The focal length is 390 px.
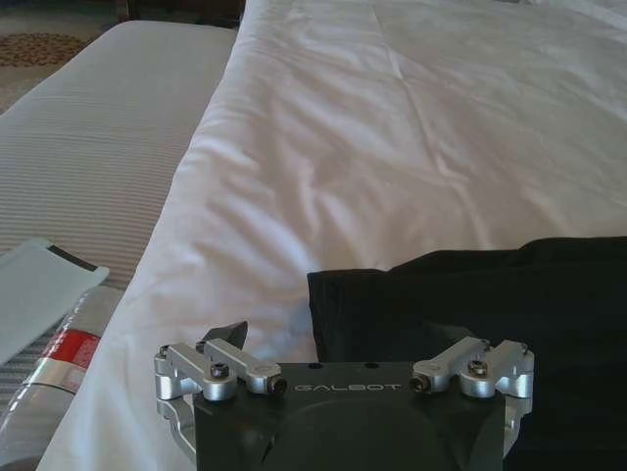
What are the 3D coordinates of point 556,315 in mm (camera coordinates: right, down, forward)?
(176, 54, 280)

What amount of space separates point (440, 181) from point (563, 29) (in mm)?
975

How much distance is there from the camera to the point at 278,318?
0.282 metres

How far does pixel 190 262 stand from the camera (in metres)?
0.315

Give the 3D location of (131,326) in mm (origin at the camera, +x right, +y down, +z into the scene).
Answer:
(-134, 62, 280)

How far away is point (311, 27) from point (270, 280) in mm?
740

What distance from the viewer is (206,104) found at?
35.69 inches

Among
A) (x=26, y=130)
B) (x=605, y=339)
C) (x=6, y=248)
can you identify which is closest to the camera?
(x=605, y=339)

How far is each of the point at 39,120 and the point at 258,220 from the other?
0.706 meters

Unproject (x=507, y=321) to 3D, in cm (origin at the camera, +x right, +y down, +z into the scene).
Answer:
(13.7, 5.7, 27.5)

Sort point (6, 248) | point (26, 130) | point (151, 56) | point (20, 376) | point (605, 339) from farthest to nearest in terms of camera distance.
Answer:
point (151, 56), point (26, 130), point (6, 248), point (20, 376), point (605, 339)

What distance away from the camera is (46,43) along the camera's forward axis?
2253mm

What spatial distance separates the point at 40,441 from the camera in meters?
0.316

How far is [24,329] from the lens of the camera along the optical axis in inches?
16.76

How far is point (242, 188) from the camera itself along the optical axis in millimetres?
386

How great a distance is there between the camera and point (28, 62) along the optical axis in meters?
2.040

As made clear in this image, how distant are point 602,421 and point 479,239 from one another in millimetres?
160

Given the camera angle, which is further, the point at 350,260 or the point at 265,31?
the point at 265,31

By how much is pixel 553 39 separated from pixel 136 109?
0.999 meters

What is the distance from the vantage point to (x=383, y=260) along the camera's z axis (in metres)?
0.332

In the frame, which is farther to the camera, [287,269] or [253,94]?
[253,94]

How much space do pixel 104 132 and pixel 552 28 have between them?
1151mm

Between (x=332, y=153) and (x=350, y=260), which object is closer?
(x=350, y=260)
